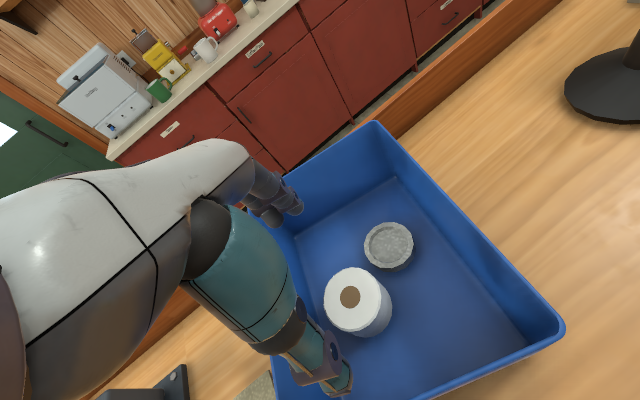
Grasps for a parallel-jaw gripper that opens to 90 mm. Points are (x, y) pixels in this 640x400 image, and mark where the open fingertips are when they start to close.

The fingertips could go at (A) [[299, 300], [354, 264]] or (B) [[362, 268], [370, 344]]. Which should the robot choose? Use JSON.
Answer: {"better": "B", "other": "slips"}

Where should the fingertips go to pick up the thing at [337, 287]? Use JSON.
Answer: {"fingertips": [[340, 339], [379, 270]]}

